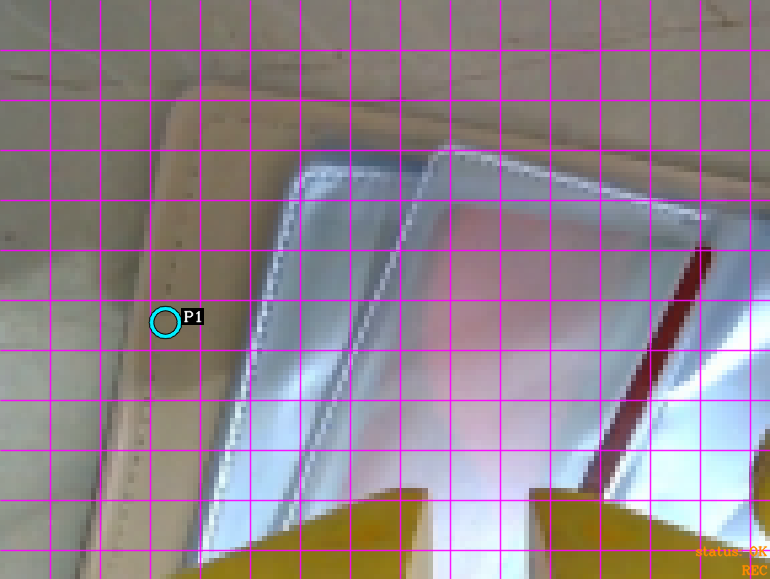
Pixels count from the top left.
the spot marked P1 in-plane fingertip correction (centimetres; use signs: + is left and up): +4.0, +1.4
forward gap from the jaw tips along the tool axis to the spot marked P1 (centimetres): 2.1
